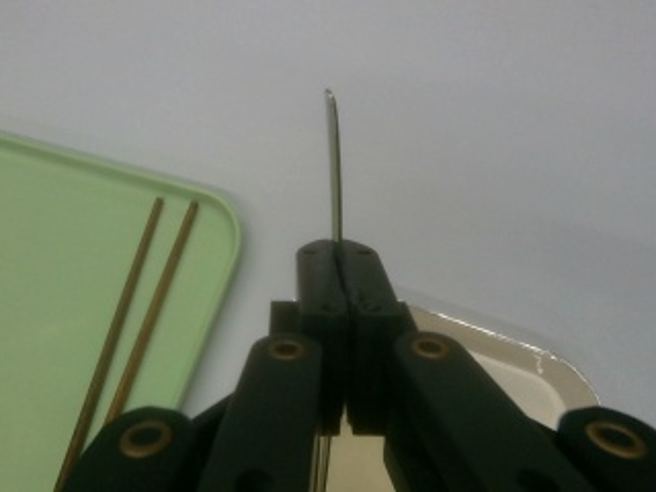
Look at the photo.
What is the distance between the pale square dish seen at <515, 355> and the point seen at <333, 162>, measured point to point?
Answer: 14.4 cm
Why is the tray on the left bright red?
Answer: The tray on the left isn't red; it is light green.
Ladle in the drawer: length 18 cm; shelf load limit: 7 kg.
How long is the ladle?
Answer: 18 cm
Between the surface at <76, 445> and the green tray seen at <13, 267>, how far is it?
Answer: 12.2 cm
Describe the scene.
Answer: A black gripper holds a thin, shiny metal object above a white surface. On the left is a light green tray with two brown sticks resting on it. A pale tray with a shiny rim is partly hidden behind the gripper at the lower right.
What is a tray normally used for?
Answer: A tray is normally used for holding or carrying things such as food and dishes.
